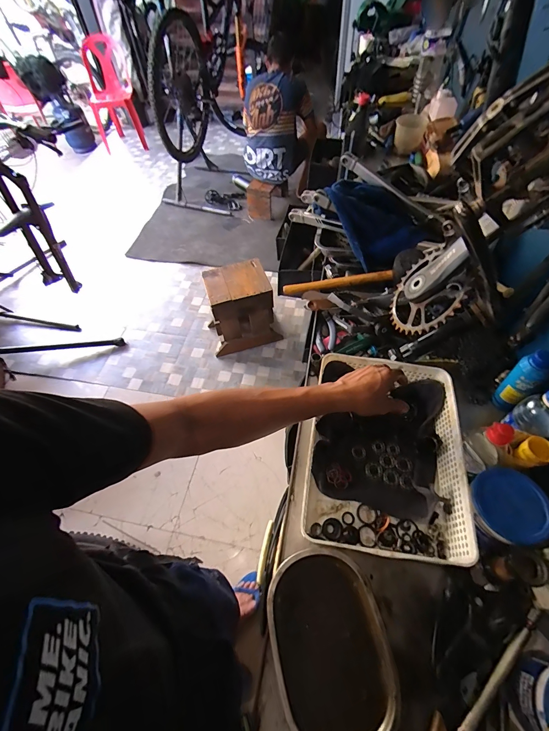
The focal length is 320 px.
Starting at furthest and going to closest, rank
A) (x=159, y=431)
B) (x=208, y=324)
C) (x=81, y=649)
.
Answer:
(x=208, y=324) → (x=159, y=431) → (x=81, y=649)

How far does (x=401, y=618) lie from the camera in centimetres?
47.2

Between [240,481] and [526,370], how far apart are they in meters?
1.175

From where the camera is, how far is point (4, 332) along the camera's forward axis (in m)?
1.832

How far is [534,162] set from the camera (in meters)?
0.284

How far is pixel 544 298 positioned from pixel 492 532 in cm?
41.2

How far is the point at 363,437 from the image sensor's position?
606 millimetres

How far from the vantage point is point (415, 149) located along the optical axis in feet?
3.903

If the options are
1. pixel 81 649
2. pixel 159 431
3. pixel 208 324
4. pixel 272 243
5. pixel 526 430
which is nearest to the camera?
pixel 81 649

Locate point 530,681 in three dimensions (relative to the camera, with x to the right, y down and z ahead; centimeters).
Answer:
(31.6, 39.0, 39.3)

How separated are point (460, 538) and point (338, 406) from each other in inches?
10.48

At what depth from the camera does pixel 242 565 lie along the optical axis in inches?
47.48

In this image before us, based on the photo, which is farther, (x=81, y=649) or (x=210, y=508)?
(x=210, y=508)

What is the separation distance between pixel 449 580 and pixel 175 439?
0.462 m

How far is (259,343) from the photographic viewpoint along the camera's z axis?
5.903 ft

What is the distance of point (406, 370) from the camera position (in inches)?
24.59

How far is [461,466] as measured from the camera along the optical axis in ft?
1.673

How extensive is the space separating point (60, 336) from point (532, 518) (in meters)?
2.223

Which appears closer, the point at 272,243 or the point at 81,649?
the point at 81,649

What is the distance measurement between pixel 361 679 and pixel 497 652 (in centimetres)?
18.4

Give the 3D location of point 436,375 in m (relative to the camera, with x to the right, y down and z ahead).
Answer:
(0.313, 0.019, 0.614)

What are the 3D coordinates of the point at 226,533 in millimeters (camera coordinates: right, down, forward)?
(-194, 678, 1284)
